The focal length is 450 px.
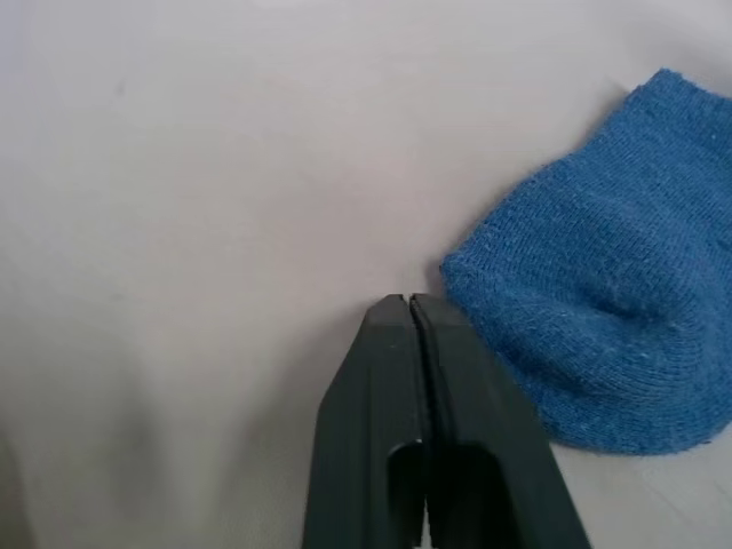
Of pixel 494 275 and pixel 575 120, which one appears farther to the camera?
pixel 575 120

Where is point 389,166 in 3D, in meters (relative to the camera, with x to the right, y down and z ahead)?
(0.006, -0.029, 0.119)

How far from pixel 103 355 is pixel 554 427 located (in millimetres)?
89

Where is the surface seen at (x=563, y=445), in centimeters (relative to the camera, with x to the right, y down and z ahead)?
(3.9, 3.4, 8.9)

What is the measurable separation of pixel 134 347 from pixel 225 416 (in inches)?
0.93

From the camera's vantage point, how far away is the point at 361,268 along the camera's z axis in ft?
0.34

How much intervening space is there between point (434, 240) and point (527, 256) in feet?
0.07

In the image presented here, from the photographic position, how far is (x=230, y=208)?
4.29 inches

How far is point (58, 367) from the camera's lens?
0.08 meters

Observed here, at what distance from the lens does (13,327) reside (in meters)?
0.09

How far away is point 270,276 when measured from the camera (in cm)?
10.1

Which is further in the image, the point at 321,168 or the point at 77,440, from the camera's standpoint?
the point at 321,168

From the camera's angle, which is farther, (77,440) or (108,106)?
(108,106)

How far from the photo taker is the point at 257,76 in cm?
13.3

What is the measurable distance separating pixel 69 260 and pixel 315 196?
0.06 metres

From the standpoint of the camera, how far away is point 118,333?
0.09 metres

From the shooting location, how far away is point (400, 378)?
6.8 cm

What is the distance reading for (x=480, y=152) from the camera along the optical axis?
0.402 feet

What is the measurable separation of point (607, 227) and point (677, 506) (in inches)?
2.40

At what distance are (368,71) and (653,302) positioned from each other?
0.340 feet

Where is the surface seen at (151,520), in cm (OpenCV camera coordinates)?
(-3.6, 4.1, 7.4)
